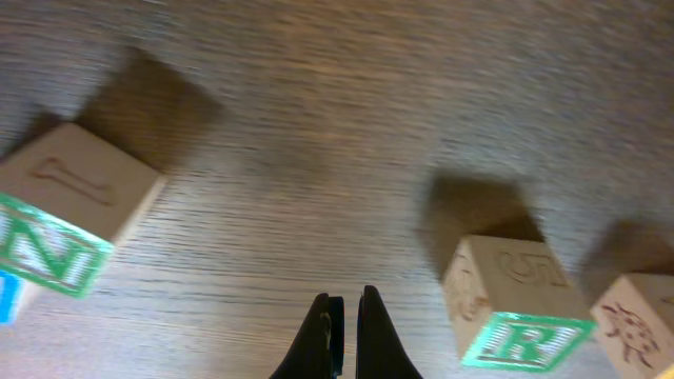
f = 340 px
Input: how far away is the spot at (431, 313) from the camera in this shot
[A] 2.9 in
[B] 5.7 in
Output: B
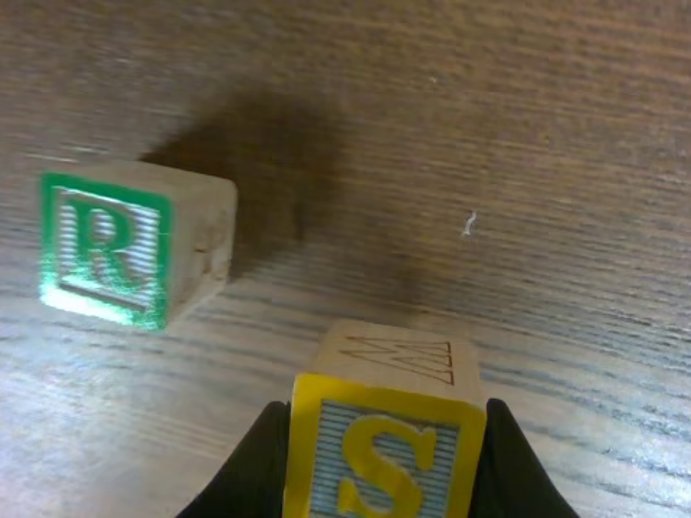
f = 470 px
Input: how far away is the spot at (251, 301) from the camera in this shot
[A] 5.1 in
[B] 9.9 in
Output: A
